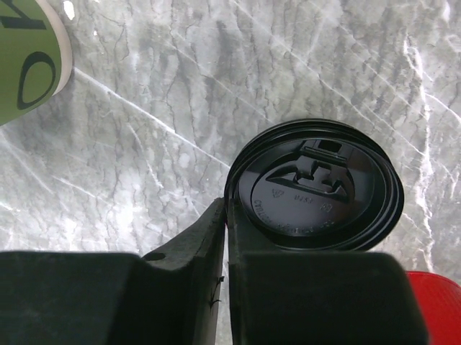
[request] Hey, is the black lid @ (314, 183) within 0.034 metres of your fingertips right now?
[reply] no
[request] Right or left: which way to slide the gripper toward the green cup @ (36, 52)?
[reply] left
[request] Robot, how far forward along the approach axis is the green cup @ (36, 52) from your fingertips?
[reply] 34 millimetres
